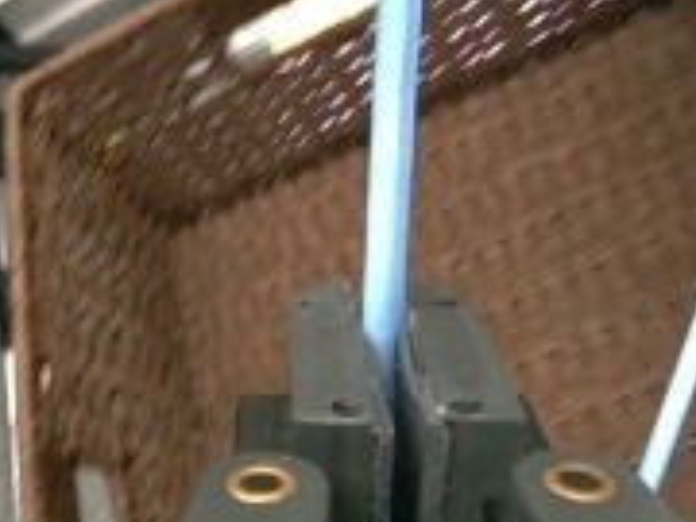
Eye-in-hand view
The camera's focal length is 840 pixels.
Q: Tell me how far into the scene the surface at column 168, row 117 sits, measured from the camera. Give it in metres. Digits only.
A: 0.359
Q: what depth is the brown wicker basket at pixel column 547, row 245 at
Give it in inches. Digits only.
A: 13.5
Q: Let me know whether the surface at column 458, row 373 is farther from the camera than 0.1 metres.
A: no
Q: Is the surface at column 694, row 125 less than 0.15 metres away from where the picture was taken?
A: no
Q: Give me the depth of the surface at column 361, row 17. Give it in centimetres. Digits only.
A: 34.4
